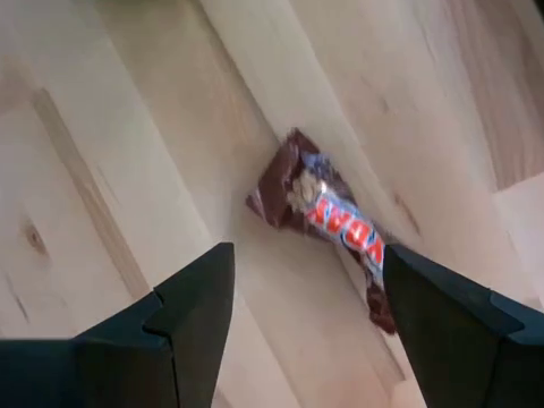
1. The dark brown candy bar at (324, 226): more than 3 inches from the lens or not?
Yes
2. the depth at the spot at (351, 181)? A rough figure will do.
7 inches
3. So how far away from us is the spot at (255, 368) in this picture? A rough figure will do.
8 inches
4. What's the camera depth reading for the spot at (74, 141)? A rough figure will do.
8 inches
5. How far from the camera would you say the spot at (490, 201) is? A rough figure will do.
7 inches
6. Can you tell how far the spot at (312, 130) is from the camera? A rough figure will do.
7 inches
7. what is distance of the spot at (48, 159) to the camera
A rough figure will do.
8 inches
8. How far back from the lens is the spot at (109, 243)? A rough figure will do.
8 inches
